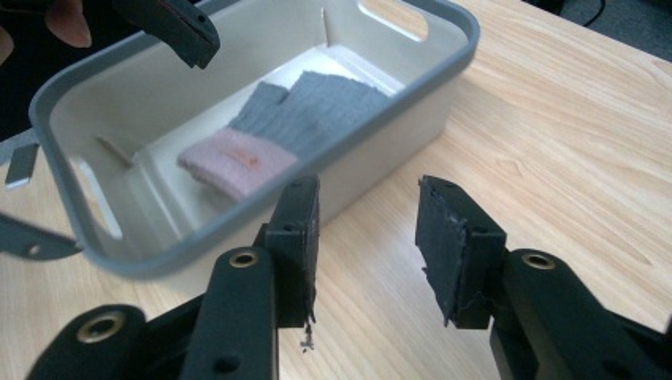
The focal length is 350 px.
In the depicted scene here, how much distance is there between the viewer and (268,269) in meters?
0.07

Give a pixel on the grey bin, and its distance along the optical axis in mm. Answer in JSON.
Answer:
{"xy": [442, 75], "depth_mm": 206}

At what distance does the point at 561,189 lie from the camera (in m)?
0.25

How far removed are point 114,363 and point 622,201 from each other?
0.30 m

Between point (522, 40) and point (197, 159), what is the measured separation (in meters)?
0.33

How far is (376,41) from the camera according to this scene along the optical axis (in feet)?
1.03

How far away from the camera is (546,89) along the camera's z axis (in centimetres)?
30.4

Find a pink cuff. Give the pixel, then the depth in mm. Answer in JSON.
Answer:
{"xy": [238, 162], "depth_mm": 229}

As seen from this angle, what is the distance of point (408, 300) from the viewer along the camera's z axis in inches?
8.64

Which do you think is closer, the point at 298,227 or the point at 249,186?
the point at 298,227

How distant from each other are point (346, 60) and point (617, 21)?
1.50 metres

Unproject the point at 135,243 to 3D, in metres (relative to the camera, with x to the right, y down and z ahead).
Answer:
(-0.129, 0.034, 0.220)

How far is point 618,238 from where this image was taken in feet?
0.74

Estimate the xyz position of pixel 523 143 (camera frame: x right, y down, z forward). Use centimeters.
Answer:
(15.1, -3.7, 27.5)

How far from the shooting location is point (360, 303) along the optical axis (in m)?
0.22

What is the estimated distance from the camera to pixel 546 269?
66 millimetres

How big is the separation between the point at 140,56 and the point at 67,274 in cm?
17.6

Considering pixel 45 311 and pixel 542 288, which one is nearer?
pixel 542 288

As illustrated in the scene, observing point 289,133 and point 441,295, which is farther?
point 289,133
